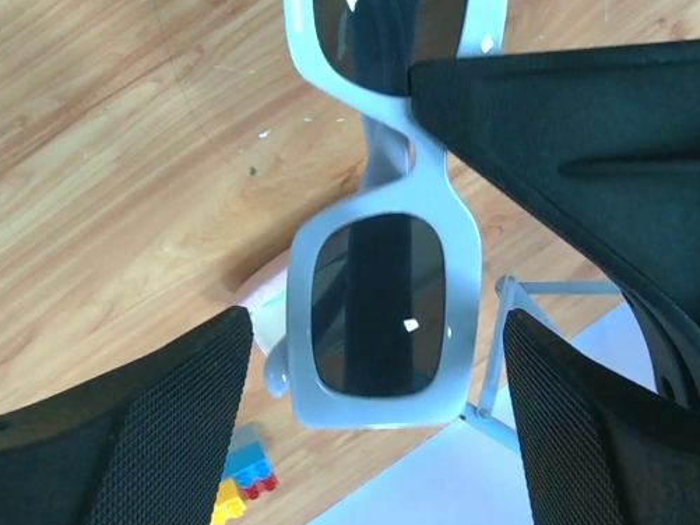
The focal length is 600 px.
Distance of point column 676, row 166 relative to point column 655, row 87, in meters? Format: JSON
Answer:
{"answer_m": 0.016}
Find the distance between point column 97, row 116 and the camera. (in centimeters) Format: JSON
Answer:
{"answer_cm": 29.1}
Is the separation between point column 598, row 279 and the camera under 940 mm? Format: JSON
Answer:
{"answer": true}
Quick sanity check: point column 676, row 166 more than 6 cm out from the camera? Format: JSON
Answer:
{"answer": true}
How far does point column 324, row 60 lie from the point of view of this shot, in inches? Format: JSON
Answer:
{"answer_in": 4.8}
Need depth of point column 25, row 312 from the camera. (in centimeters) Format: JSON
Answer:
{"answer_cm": 35.6}
